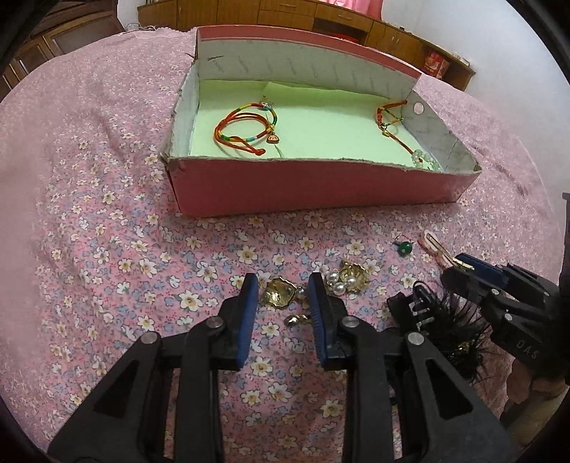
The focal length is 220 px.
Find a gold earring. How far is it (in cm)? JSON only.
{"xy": [278, 295], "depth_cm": 11.5}
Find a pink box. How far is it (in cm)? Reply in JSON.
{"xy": [314, 185], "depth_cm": 11.6}
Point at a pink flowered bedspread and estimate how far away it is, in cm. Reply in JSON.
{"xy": [107, 199], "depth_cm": 12.2}
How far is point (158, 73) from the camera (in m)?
0.237
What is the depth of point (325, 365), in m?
0.065
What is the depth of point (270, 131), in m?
0.176
